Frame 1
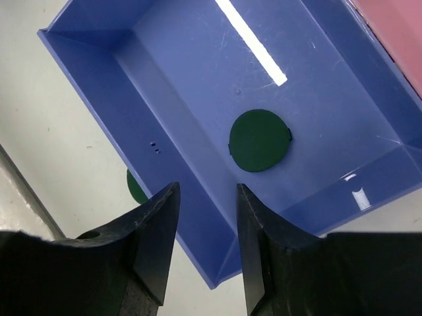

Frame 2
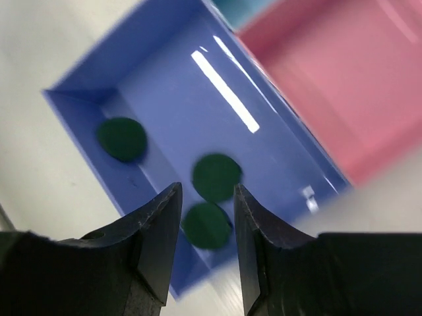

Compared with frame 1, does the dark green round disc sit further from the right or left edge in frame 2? right
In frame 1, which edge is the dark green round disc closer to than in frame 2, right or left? right
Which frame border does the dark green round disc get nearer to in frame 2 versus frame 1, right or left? left
